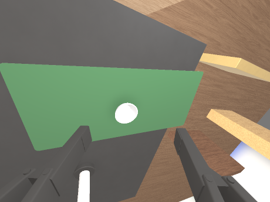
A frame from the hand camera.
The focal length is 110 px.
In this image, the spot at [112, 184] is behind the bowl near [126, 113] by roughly 21.5 cm.
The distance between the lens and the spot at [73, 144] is 11.3 cm.
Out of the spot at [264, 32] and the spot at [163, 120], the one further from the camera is the spot at [264, 32].
